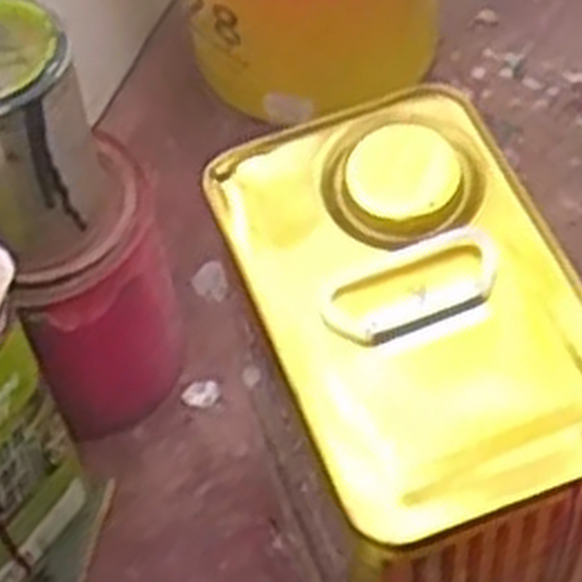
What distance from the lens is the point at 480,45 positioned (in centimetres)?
86.1

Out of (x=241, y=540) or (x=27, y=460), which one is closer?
(x=27, y=460)

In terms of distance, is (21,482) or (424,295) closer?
(424,295)

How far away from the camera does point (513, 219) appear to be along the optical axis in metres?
0.47

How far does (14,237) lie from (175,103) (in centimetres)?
26.6

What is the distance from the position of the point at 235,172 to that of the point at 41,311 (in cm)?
16.1

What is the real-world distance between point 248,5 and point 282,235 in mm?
319

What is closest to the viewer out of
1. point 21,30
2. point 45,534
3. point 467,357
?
point 467,357

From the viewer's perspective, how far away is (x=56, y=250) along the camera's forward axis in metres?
0.61

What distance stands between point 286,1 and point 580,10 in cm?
22.4

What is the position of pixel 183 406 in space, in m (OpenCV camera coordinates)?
(-0.059, 0.064, 0.724)

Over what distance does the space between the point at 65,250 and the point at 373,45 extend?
10.08 inches

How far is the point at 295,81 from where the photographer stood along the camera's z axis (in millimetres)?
793

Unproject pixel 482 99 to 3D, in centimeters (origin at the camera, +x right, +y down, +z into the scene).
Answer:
(12.2, -12.2, 83.3)

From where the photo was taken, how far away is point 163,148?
83.5 centimetres

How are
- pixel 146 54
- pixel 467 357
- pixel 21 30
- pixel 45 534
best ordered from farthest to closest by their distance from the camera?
pixel 146 54
pixel 45 534
pixel 21 30
pixel 467 357

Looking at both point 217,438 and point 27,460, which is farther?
point 217,438

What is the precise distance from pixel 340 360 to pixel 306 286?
32 millimetres

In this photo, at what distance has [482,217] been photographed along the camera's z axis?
18.43 inches

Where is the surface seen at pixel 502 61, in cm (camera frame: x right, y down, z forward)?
(13.8, -14.9, 85.3)

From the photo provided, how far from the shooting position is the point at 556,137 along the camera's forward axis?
814mm

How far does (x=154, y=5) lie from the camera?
0.83 meters

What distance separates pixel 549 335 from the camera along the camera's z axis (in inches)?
17.26
